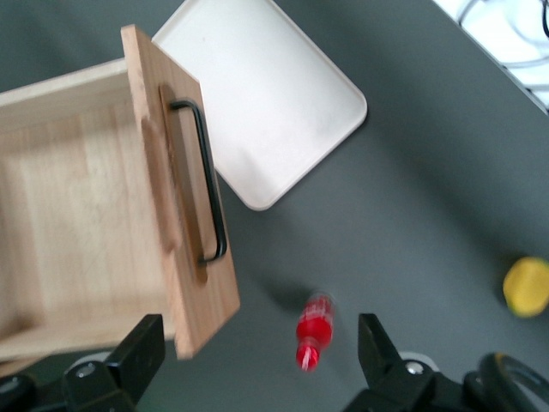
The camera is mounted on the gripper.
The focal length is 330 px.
Say how far pixel (x=218, y=25) is from the small red bottle at pixel (x=314, y=330). Report lengths in inches. No need to be exact. Return JSON.
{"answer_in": 21}
How far are pixel (x=205, y=81) and pixel (x=128, y=25) from each other, in inches? No need to be exact. Return JSON.
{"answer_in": 8}
Judging from the image, how far is the drawer at pixel (x=78, y=232) from pixel (x=210, y=21), in inches? No need to be exact. Return JSON.
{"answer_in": 17}
Which is nearest the camera out of pixel (x=349, y=389) and the drawer at pixel (x=78, y=232)? Return JSON.
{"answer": "drawer at pixel (x=78, y=232)"}
From the camera, how far is the small red bottle at pixel (x=314, y=330), in inches? No need to be exact. Return JSON.
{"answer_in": 17}
Camera-to-pixel (x=469, y=27) range, in inches? No need to be exact. Return JSON.
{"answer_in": 20}
